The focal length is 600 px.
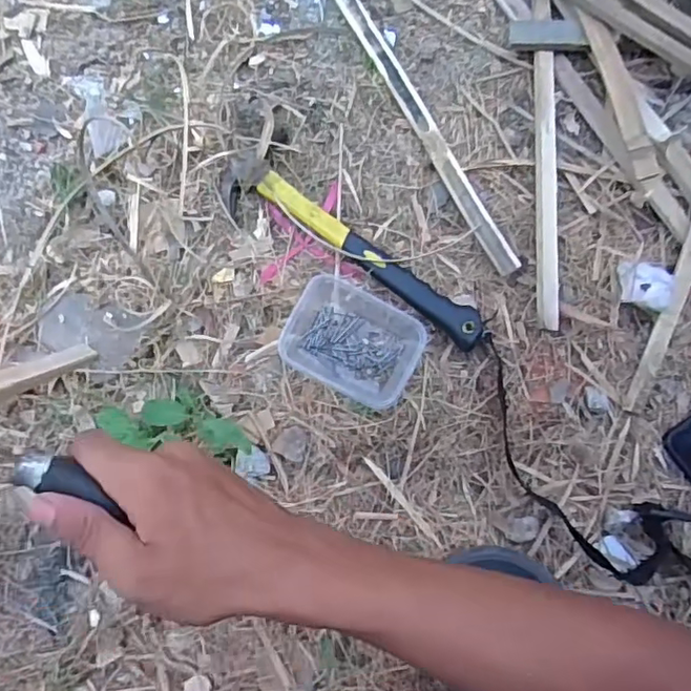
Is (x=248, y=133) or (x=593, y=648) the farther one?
(x=248, y=133)

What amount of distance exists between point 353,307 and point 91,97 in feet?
1.048

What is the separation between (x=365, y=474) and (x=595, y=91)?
0.411 m

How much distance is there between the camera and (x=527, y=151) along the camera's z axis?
21.78 inches

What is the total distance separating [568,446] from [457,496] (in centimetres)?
10.8

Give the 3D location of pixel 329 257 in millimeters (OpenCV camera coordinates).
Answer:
(-14, -78, 531)

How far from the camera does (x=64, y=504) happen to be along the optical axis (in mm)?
273

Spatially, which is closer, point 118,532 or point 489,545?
point 118,532

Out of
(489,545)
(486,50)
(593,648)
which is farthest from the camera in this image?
(486,50)

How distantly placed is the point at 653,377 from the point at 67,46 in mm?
623

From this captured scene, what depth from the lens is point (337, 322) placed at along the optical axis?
523mm

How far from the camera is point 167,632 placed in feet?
1.667

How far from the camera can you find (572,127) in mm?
559

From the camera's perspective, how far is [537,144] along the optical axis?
0.536 metres

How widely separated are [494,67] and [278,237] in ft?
0.846

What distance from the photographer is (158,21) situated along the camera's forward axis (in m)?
0.576

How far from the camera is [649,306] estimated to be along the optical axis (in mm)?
517

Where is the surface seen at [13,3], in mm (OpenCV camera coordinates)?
(-320, -329, 577)

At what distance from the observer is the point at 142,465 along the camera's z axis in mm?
288

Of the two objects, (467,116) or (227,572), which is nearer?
(227,572)

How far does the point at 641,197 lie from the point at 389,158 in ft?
0.733

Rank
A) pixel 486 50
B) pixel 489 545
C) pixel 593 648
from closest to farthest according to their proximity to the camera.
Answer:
pixel 593 648, pixel 489 545, pixel 486 50

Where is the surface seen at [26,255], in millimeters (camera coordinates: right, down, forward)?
(-284, -80, 534)
